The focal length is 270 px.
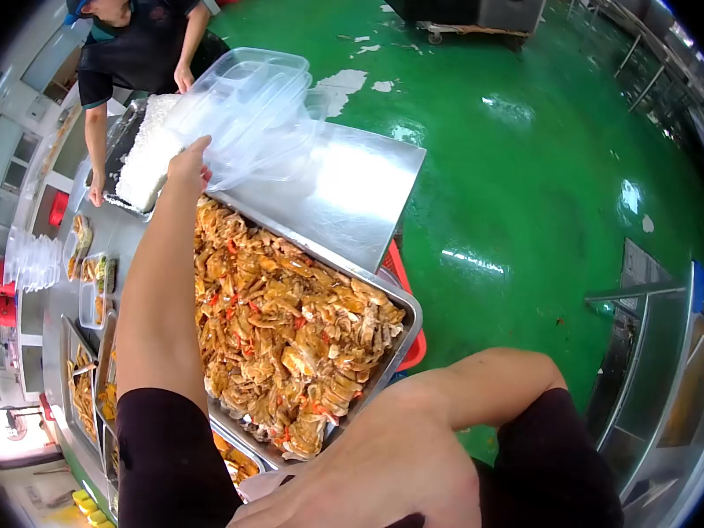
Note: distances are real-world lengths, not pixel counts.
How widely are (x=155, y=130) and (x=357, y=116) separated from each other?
1.239 meters

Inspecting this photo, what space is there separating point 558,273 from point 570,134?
4.025ft

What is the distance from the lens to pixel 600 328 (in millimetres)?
1095

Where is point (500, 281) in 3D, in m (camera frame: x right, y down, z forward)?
(0.756, 0.080, 1.223)

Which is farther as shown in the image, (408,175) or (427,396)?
(408,175)

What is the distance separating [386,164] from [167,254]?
40.3 centimetres

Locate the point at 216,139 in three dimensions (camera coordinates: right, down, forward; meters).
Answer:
(-0.241, -0.224, 0.402)

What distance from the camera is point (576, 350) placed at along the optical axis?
1.122 meters

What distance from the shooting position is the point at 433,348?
130.7cm

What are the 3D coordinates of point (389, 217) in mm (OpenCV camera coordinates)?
(64, -80, 458)

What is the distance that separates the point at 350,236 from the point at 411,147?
0.705ft

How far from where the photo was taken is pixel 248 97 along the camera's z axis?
40.3 centimetres

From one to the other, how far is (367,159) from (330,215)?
0.433 ft

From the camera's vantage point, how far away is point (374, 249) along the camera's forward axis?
44.8 cm

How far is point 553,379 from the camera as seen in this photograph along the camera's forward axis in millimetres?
192

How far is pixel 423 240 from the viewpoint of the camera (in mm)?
1347

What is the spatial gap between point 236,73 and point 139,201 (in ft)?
1.354

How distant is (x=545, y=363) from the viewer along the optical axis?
7.75 inches

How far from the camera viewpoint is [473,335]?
1233mm
